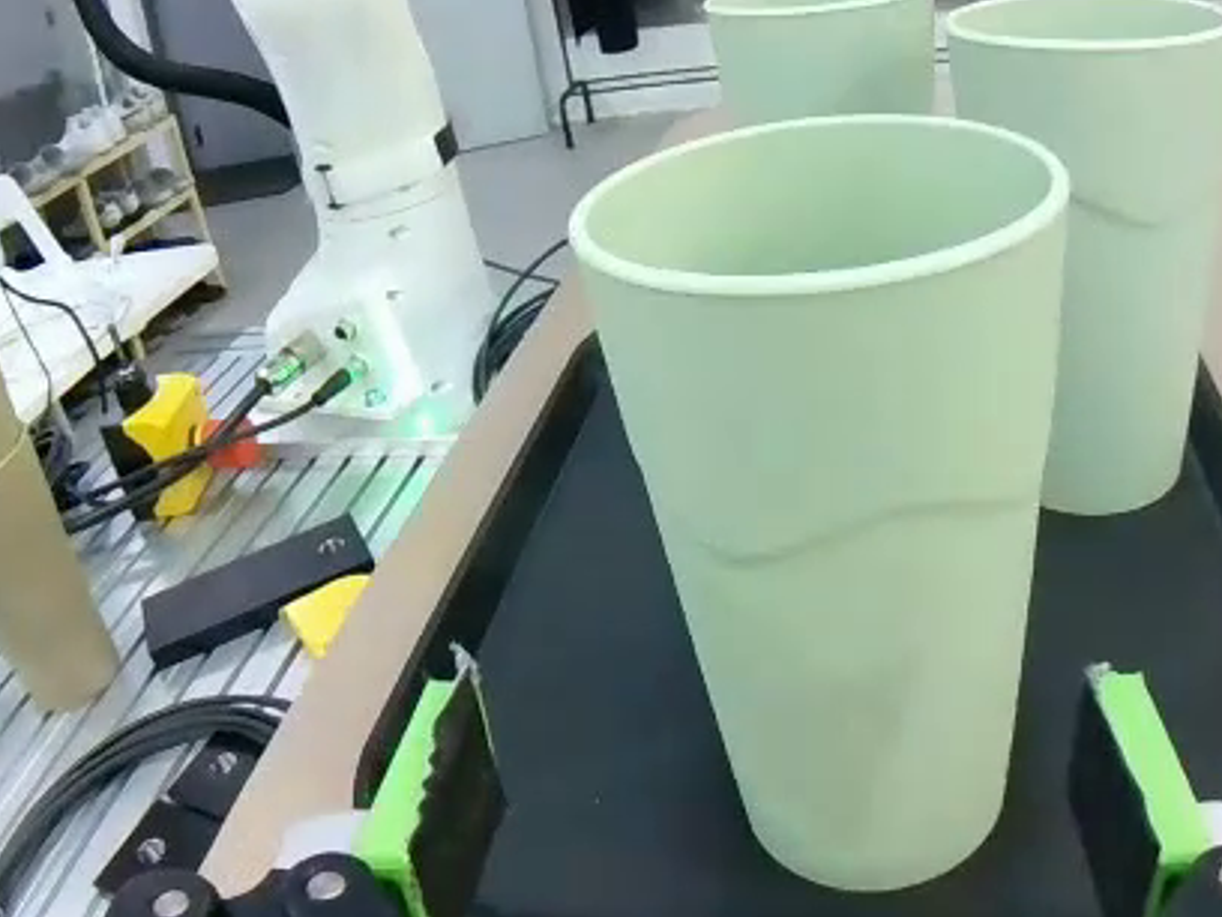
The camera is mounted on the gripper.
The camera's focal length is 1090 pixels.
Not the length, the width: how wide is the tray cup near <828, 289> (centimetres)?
7.2
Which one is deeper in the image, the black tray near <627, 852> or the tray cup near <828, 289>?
black tray
